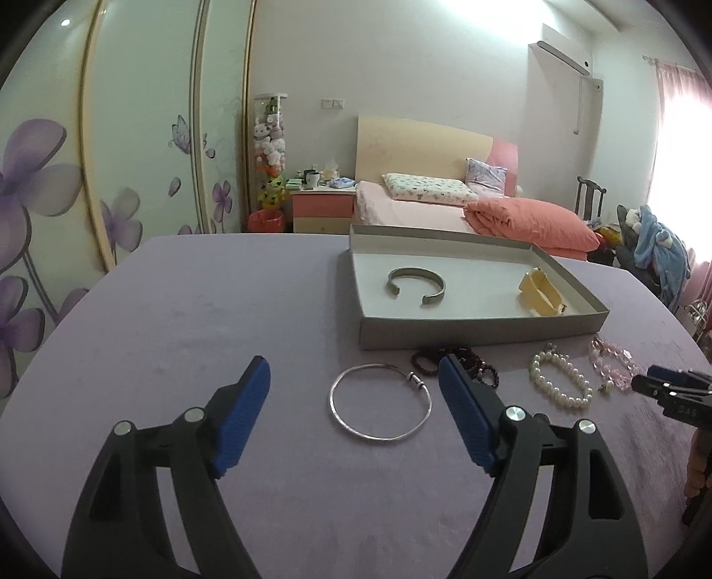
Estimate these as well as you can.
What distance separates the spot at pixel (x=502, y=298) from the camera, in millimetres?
It's 310 mm away.
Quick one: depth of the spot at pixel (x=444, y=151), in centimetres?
Somewhere near 196.7 cm.
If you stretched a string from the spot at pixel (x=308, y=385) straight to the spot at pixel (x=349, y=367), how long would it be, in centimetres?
approx 3.7 cm
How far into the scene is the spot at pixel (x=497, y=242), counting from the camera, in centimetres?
Roughly 40.7 cm from the viewpoint.
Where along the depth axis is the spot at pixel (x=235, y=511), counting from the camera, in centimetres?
About 10.6 cm from the camera.
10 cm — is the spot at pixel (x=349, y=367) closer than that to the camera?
no
